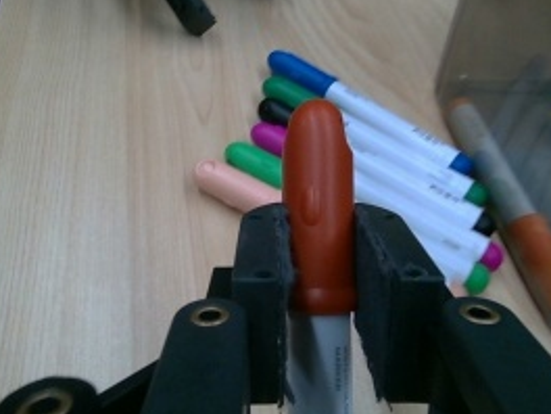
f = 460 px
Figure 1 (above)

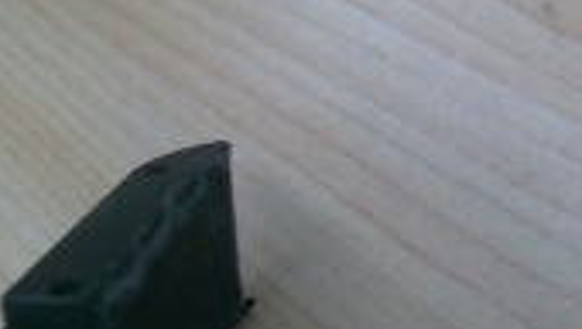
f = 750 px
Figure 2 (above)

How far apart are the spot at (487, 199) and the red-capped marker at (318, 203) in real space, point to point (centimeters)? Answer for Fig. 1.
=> 15.8 centimetres.
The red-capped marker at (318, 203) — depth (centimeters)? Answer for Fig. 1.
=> 10.5 centimetres.
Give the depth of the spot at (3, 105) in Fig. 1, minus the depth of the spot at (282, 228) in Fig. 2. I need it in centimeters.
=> 13.8 centimetres.
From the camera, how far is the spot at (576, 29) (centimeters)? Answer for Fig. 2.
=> 11.7 centimetres.
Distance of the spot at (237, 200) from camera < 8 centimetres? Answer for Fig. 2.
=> No.
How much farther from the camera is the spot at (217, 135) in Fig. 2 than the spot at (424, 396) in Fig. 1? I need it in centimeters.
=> 4.4 centimetres.
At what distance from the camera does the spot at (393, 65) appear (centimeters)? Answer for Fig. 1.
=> 30.4 centimetres.
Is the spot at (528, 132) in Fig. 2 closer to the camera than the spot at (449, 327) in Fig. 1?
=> No.
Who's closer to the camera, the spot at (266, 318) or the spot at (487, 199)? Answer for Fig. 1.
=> The spot at (266, 318).
